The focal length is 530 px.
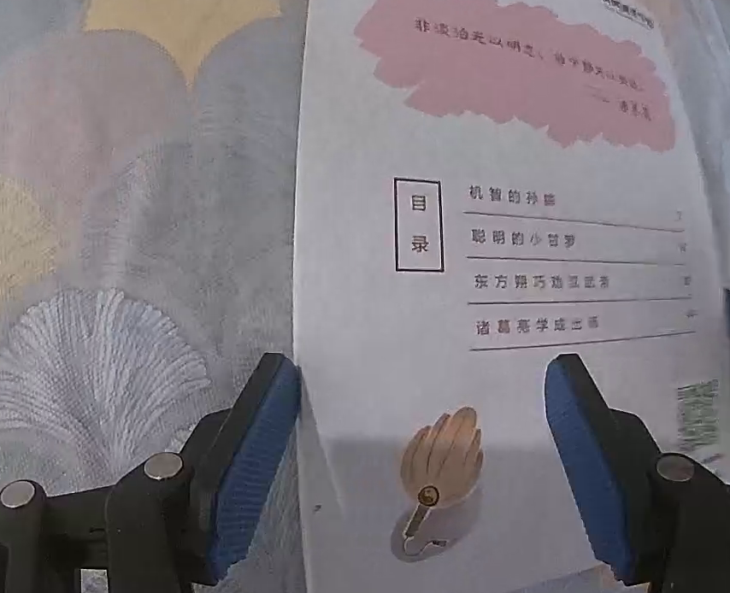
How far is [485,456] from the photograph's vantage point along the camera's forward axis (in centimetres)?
14.2

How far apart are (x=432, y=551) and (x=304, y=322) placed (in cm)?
7.2

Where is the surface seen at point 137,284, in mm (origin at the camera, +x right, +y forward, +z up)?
(-54, 116, 1)

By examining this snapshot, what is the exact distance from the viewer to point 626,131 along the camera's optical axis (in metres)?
0.181

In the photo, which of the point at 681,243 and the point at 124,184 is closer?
the point at 124,184

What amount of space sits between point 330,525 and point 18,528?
0.263ft

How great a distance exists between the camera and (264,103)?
132 mm

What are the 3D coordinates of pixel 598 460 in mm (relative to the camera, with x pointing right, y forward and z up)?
(38, 80, -29)

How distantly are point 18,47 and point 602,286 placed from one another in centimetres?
19.3

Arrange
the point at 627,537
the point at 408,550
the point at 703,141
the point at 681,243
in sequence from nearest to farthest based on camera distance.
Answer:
the point at 627,537
the point at 408,550
the point at 681,243
the point at 703,141

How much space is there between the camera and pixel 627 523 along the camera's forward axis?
6.6 cm

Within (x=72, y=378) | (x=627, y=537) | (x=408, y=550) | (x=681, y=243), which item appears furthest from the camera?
(x=681, y=243)

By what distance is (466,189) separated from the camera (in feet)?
0.490

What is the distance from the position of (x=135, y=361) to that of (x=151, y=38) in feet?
0.274

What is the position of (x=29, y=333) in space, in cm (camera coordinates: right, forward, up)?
(-7.8, 10.4, -1.1)

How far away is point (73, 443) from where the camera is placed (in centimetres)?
10.6

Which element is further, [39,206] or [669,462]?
[39,206]

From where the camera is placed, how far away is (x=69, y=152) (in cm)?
11.2

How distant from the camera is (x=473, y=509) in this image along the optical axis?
13.9 cm

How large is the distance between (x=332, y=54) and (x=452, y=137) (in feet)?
0.143

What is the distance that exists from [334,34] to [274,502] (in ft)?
0.422

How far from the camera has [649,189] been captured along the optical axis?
0.181 metres
